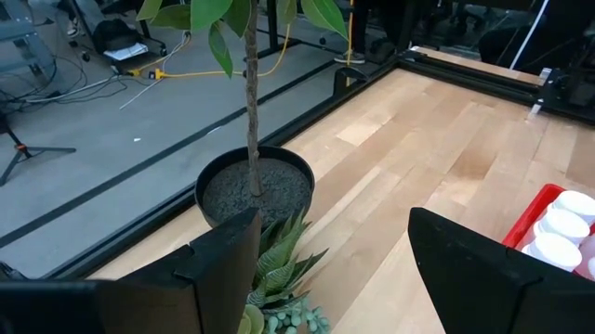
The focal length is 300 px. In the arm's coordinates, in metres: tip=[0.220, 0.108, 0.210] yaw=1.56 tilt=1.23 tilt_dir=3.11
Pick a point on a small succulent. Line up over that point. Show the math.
Small succulent: pixel (279, 297)
Spot straight below the gripper: below the image
Error right in the image ≈ -0.021 m
Error up in the image ≈ 0.047 m
Image right, in the arm's axes = (cos(yaw), sin(yaw)) = (cos(1.56), sin(1.56)) = (0.011, 1.000)
Image up, in the arm's axes = (-sin(yaw), cos(yaw)) = (-1.000, 0.011)
Move = error right · image right + error up · image up = -0.021 · (0.011, 1.000) + 0.047 · (-1.000, 0.011) = (-0.047, -0.020) m
Goal = tip + move = (0.220, 0.108) + (-0.047, -0.020) = (0.173, 0.088) m
Length of the move = √((-0.047)² + (-0.020)²) = 0.051 m
Lined up before the move (within 0.02 m)? 0.051 ≥ 0.02, so no
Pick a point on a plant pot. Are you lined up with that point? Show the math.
Plant pot: pixel (256, 189)
Spot straight below the gripper: below the image
Error right in the image ≈ -0.050 m
Error up in the image ≈ 0.152 m
Image right, in the arm's axes = (cos(yaw), sin(yaw)) = (cos(1.56), sin(1.56)) = (0.011, 1.000)
Image up, in the arm's axes = (-sin(yaw), cos(yaw)) = (-1.000, 0.011)
Move = error right · image right + error up · image up = -0.050 · (0.011, 1.000) + 0.152 · (-1.000, 0.011) = (-0.153, -0.048) m
Goal = tip + move = (0.220, 0.108) + (-0.153, -0.048) = (0.067, 0.060) m
Length of the move = √((-0.153)² + (-0.048)²) = 0.160 m
Lined up (within 0.02 m)? 0.160 ≥ 0.02, so no
